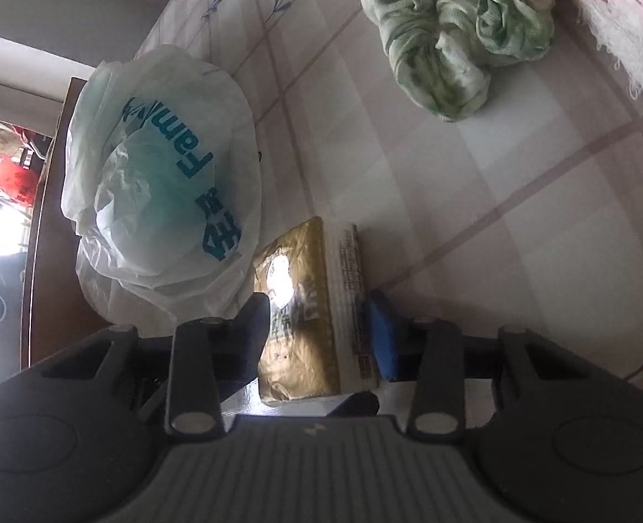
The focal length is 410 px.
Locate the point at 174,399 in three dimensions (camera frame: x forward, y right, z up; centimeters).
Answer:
(6.6, -2.5, -2.4)

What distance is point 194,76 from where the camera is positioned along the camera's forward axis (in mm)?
267

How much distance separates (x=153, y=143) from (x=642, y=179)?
0.817 ft

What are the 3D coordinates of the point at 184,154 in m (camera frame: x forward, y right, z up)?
(0.233, -0.083, 0.063)

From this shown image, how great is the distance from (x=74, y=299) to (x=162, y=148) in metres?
0.180

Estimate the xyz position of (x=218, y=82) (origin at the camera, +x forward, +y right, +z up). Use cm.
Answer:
(26.9, -7.5, 12.7)

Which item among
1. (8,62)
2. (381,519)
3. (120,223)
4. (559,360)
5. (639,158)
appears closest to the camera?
(381,519)

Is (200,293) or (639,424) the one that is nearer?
(639,424)

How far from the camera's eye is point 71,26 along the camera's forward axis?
1.420 metres

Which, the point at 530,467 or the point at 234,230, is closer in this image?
the point at 530,467

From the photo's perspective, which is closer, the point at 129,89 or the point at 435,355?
the point at 435,355

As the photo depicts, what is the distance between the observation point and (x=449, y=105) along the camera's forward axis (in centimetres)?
13.0

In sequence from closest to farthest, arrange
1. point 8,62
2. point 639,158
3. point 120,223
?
1. point 639,158
2. point 120,223
3. point 8,62

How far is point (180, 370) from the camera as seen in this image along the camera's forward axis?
0.246 ft

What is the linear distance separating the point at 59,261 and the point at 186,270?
174mm

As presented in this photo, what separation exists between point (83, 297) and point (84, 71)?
1699mm

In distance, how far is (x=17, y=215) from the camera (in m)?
2.507

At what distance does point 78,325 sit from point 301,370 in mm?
267

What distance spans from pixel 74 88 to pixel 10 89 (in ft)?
5.853

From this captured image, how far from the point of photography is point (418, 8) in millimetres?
124

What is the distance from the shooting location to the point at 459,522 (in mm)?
41

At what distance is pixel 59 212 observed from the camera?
329 millimetres

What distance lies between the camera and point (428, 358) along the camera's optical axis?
8.2 cm
